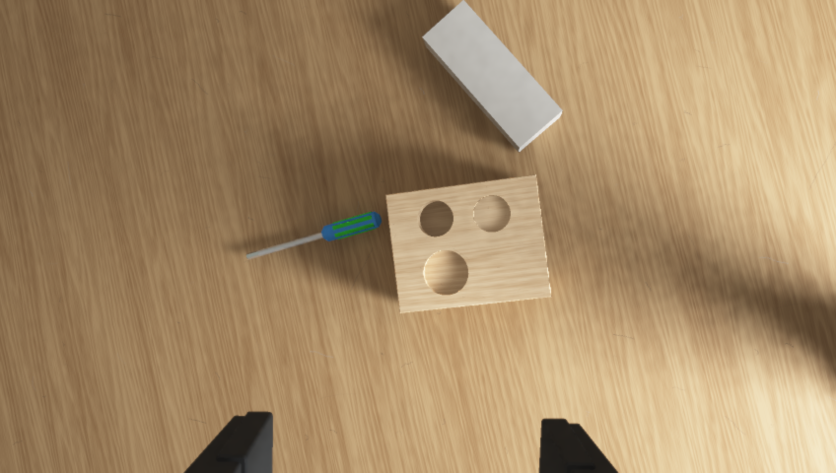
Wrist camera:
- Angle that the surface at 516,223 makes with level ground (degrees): 1
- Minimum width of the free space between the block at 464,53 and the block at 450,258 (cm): 2.2
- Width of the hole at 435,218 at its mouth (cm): 2.4
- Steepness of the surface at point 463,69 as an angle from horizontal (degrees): 0
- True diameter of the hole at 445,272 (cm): 3.0
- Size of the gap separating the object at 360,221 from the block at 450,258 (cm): 1.2
